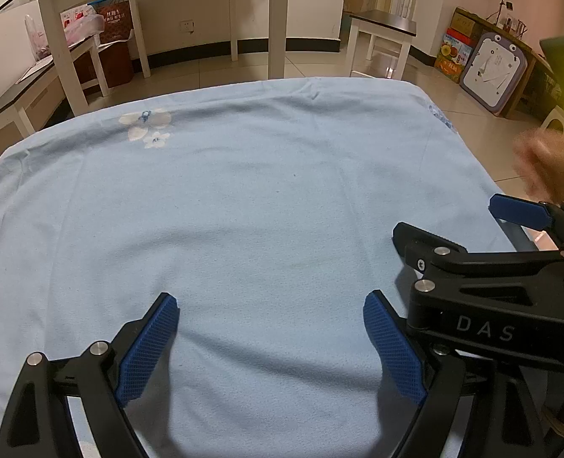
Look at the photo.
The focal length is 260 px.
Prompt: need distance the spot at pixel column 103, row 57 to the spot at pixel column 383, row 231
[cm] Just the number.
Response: 177.5

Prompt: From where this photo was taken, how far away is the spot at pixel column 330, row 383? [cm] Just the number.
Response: 10.3

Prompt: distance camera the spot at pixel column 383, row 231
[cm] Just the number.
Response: 15.2

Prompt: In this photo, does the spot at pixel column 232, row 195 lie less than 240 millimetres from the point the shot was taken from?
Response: yes

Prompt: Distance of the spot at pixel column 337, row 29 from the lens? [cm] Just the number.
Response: 151.0

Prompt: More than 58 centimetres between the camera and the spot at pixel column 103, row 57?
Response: yes

